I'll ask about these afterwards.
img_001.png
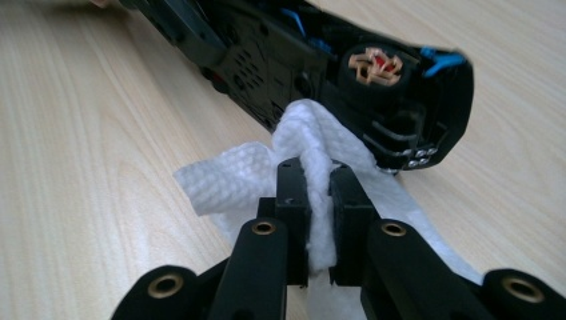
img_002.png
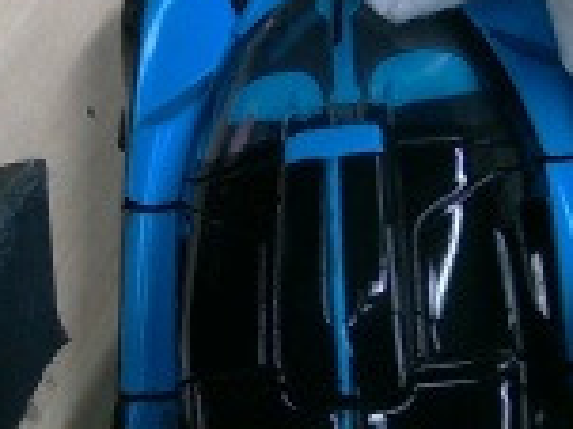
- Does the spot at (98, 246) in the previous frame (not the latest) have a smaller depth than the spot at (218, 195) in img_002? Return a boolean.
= false
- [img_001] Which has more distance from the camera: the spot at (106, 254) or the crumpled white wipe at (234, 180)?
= spot at (106, 254)
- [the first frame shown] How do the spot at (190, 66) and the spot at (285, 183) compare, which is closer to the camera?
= spot at (285, 183)
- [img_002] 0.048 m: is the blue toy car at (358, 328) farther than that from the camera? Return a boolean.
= true
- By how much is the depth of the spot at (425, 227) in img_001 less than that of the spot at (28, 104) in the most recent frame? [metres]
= 0.033
